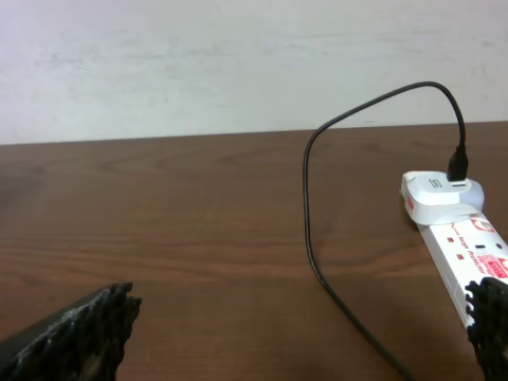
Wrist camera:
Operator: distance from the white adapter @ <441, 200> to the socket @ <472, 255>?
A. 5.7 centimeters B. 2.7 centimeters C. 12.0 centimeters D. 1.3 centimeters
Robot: A.
